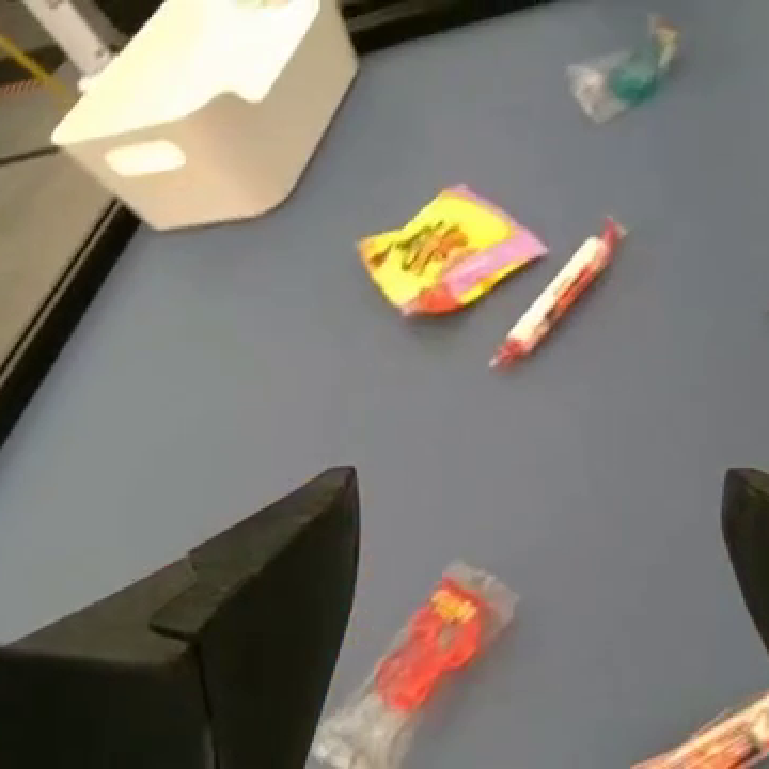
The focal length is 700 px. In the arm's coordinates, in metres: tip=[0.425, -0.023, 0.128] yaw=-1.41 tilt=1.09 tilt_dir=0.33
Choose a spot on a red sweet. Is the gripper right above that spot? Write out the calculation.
Red sweet: at (434, 646)
Going straight down, the gripper lands at: (653, 729)
Offset right in the picture: about -0.068 m
Offset up in the picture: about 0.031 m
Picture right, in the arm's axes = (cos(yaw), sin(yaw)) = (cos(-1.41), sin(-1.41)) = (0.160, -0.987)
Picture up, in the arm's axes = (-sin(yaw), cos(yaw)) = (0.987, 0.160)
Move = offset right * picture right + offset up * picture up = -0.068 * (0.160, -0.987) + 0.031 * (0.987, 0.160) = (0.020, 0.072) m
Target = tip + move = (0.425, -0.023) + (0.020, 0.072) = (0.445, 0.049) m
Distance to move = sqrt(0.020^2 + 0.072^2) = 0.075 m
Lined up (within 0.02 m)? 0.075 >= 0.02, so no
